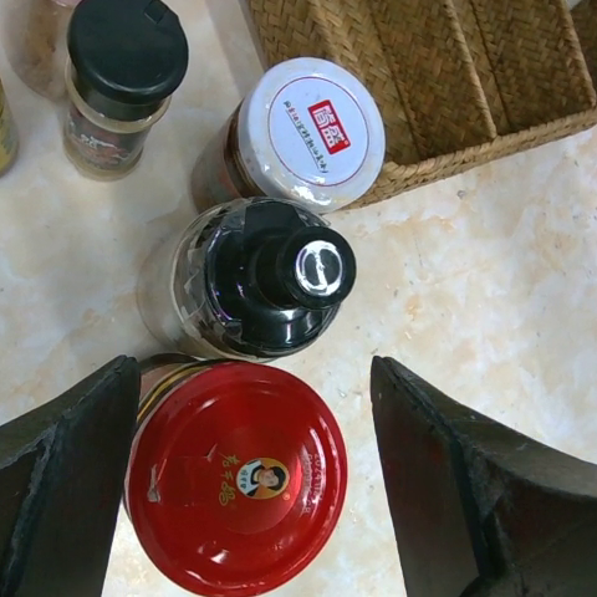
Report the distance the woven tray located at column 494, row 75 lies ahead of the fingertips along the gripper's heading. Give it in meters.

0.275 meters

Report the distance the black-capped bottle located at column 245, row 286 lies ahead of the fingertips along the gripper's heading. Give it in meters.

0.036 meters

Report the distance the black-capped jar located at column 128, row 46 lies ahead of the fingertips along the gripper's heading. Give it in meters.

0.099 meters

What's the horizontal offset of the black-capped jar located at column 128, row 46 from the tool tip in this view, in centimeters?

left: 4.2 centimeters

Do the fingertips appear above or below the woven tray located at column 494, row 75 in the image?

below

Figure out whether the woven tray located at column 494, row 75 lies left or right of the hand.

right

